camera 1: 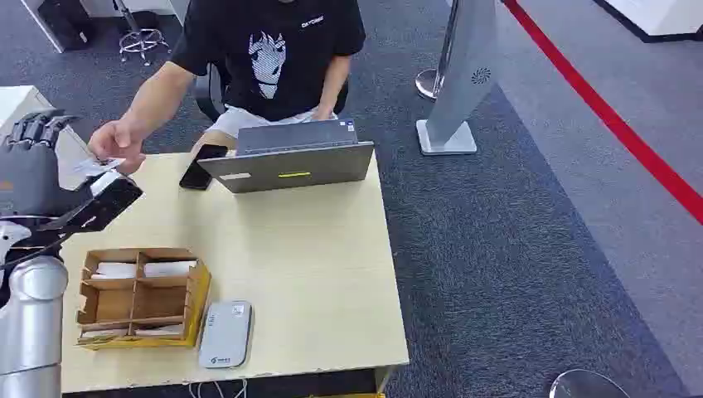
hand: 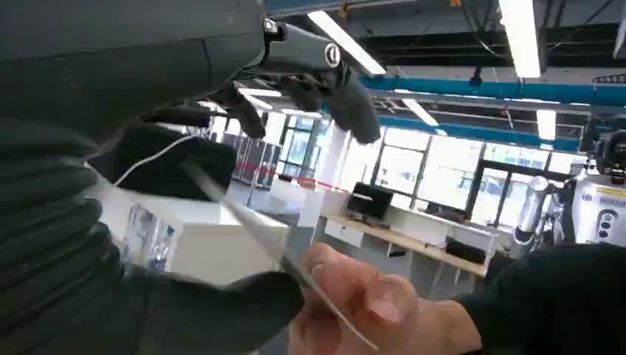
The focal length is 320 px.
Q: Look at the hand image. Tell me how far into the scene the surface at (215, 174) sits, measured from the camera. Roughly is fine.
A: It's roughly 63 cm from the lens.
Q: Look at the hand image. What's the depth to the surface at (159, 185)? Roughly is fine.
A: Maybe 56 cm.
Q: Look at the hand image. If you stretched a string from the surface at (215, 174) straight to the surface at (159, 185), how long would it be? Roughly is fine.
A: Close to 11 cm.
